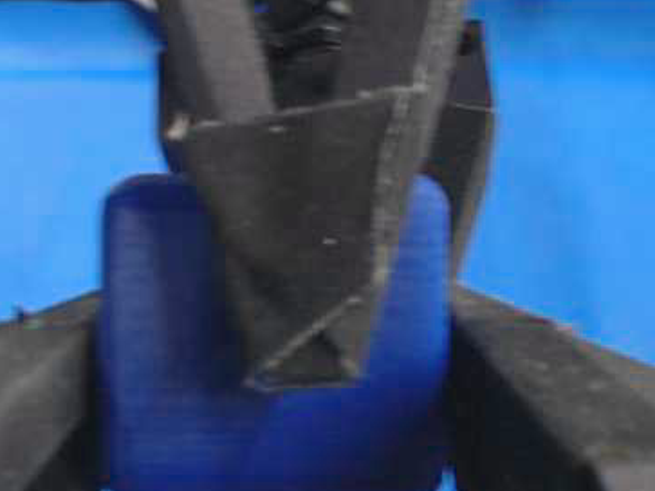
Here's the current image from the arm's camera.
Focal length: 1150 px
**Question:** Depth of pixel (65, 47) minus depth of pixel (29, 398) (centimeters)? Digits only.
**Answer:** 47.1

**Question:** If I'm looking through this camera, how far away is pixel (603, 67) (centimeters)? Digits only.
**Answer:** 60.1

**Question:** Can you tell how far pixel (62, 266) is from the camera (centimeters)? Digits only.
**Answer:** 50.3

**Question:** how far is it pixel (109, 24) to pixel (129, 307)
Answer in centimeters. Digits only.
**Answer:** 48.0

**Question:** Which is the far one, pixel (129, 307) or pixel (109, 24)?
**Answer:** pixel (109, 24)

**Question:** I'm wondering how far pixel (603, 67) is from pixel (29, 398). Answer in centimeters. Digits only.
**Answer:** 52.4

